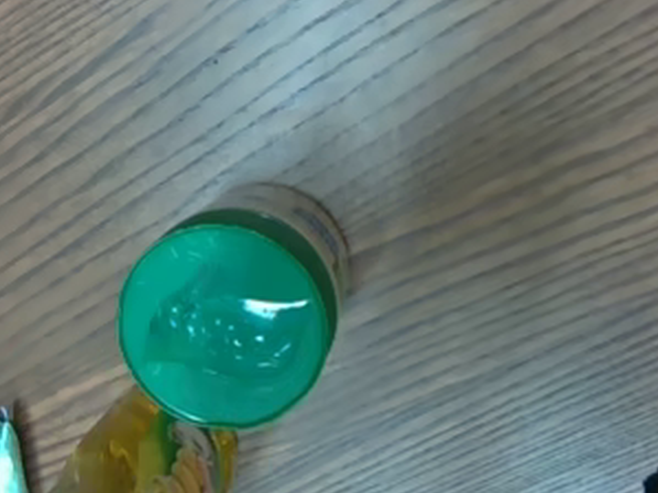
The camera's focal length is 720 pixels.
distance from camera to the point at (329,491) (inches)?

12.4 in.

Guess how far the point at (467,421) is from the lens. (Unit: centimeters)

30.2 cm.

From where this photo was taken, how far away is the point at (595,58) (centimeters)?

26.6 cm.

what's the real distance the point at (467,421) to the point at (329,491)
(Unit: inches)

2.7 in.

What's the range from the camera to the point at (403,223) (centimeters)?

28.6 cm.

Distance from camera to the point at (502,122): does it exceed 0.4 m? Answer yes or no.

No.

